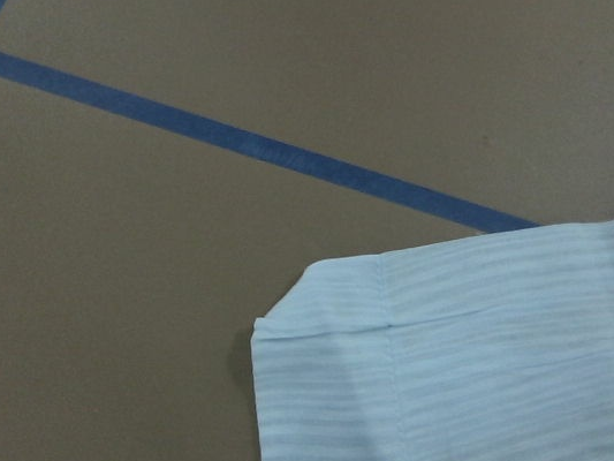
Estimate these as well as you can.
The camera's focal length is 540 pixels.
Checking: how far is the spot at pixel <149, 250> from my camera right now? Tell me briefly.
Around 7.4 inches.
Would you say the spot at pixel <180, 325> or the spot at pixel <280, 54> is farther from the camera? Tell me briefly.
The farther one is the spot at pixel <280, 54>.
Is the spot at pixel <461, 43> further away from the camera than the spot at pixel <68, 296>?
Yes
